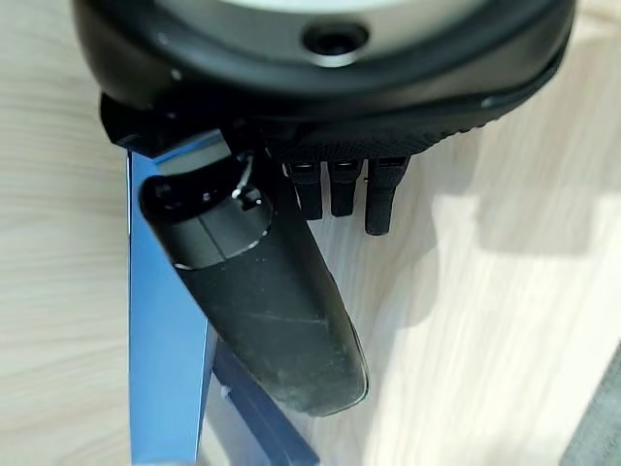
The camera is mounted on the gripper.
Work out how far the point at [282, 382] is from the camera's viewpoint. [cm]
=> About 8.4 centimetres
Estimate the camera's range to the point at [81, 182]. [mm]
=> About 218 millimetres
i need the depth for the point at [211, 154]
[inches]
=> About 2.2 inches
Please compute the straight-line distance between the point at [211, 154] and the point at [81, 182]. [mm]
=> About 224 millimetres
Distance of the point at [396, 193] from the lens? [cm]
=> About 15.9 centimetres
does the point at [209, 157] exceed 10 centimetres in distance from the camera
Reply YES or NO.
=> NO
